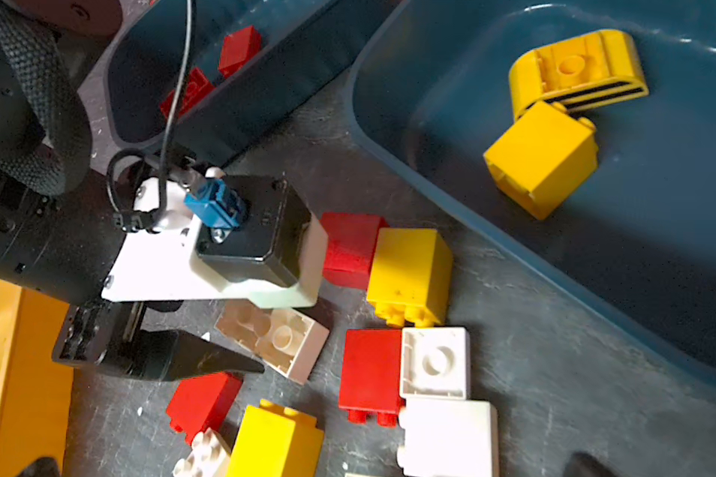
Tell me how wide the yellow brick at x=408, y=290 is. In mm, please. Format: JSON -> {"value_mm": 39}
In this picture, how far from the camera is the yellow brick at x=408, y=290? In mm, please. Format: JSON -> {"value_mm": 248}
